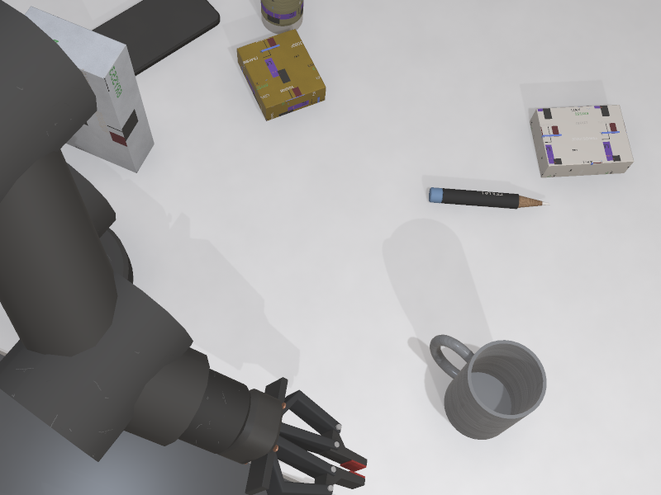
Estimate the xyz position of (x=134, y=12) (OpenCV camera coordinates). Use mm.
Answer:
(-216, -259, 911)

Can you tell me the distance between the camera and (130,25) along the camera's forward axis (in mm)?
904

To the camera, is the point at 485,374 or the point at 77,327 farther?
the point at 485,374

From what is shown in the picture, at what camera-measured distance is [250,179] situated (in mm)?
851

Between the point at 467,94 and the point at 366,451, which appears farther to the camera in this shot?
the point at 467,94

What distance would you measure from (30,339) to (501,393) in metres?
0.442

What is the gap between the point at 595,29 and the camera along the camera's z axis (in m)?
0.949

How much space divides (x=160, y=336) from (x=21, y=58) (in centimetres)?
19.5

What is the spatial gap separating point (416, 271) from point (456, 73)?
0.242 m

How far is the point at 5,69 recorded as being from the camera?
1.441ft

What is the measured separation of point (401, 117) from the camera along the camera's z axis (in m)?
0.889

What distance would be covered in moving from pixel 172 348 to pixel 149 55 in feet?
1.466

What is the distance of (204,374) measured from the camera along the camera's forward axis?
57.1 centimetres

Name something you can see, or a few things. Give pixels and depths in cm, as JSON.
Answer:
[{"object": "phone", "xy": [159, 28], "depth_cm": 90.5}, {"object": "marker", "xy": [482, 198], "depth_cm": 84.1}, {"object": "mug", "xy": [494, 382], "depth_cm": 78.0}, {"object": "box", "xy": [281, 74], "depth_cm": 86.9}]

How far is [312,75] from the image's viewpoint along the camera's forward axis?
871 mm

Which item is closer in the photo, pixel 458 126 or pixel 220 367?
pixel 220 367

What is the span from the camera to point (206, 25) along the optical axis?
0.910 meters

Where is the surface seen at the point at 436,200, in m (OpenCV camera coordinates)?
(0.108, -0.048, 0.842)
